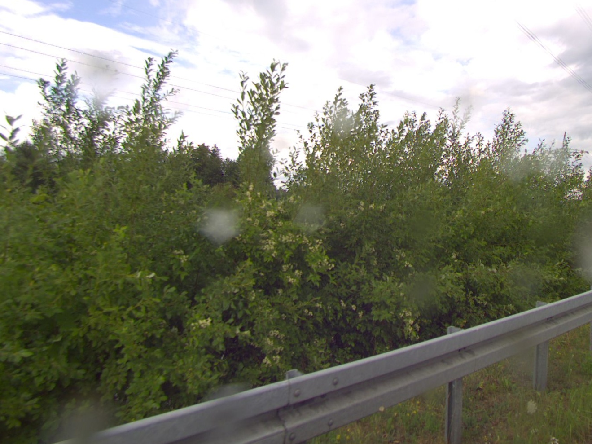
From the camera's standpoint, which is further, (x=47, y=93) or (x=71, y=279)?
(x=47, y=93)

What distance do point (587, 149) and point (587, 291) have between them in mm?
2821

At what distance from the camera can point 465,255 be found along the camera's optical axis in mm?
5993

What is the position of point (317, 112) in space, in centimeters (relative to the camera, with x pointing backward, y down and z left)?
(-791, -187, -40)

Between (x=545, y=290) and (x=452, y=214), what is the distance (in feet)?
13.9

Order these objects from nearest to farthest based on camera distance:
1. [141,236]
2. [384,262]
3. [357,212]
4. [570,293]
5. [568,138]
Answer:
1. [141,236]
2. [357,212]
3. [384,262]
4. [570,293]
5. [568,138]

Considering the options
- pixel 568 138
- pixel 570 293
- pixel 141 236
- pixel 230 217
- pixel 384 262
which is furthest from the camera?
pixel 568 138

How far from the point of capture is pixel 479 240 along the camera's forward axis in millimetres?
6066

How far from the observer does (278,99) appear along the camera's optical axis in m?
4.43

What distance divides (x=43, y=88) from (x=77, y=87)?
19.3 inches

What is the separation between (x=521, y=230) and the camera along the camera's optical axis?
6768 mm

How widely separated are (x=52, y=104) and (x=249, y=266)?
12.8 ft

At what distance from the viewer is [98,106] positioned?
636 cm

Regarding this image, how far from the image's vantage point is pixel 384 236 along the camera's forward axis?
19.2 feet

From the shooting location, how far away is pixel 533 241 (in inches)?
298

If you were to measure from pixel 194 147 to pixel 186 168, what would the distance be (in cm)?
37

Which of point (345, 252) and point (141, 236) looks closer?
point (141, 236)

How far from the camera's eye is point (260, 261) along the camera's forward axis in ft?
15.0

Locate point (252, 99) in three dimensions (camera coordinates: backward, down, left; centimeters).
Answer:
(-422, -111, 41)

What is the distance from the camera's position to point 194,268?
407 centimetres

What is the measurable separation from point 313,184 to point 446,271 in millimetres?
2216

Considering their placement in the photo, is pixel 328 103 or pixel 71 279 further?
pixel 328 103

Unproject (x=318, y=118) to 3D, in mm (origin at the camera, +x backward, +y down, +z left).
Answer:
(-8055, -1808, -430)
